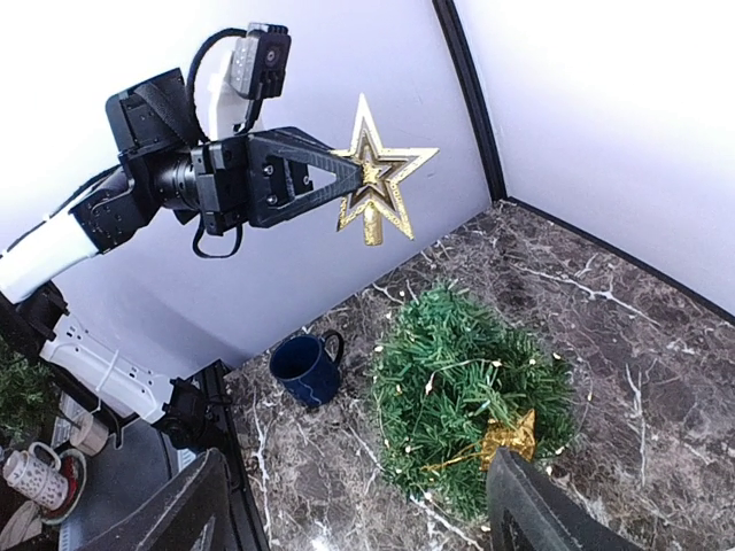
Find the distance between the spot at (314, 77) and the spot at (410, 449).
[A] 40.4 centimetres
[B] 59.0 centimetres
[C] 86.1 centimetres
B
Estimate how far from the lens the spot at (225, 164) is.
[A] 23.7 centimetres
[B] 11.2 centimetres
A
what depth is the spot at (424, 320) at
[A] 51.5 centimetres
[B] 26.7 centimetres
B
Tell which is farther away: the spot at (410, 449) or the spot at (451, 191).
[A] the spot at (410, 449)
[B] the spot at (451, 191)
B
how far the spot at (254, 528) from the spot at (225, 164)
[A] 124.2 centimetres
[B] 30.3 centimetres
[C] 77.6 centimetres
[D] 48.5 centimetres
D
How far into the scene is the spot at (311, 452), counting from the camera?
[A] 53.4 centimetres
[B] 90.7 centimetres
A
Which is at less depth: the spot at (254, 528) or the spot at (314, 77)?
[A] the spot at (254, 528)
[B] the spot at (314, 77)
A
